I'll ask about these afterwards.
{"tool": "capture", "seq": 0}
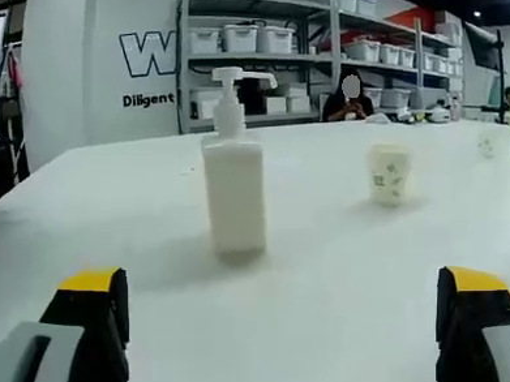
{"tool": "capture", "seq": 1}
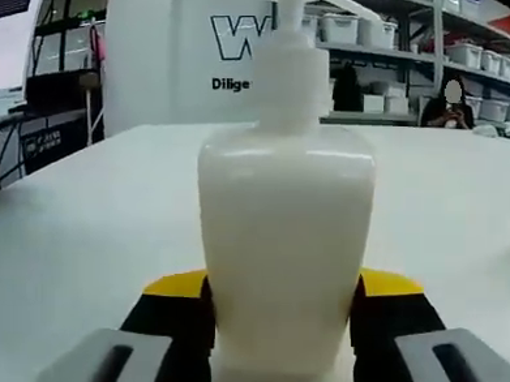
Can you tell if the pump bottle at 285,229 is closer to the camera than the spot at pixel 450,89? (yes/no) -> Yes.
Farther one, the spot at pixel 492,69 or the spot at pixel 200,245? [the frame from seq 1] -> spot at pixel 492,69
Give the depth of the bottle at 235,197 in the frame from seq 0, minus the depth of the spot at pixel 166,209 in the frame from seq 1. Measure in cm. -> -7.1
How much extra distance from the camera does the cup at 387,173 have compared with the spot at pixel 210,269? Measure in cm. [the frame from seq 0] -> 7.4
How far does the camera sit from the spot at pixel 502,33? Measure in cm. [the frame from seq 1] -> 188.1
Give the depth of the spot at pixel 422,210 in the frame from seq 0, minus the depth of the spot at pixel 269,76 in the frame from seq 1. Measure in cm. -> 28.1
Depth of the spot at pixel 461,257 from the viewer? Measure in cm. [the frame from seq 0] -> 23.8
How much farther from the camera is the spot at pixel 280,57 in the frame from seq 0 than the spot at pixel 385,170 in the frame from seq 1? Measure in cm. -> 194.3
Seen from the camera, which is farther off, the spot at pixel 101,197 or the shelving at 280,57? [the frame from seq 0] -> shelving at 280,57
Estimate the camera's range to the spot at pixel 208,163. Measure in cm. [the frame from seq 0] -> 25.5
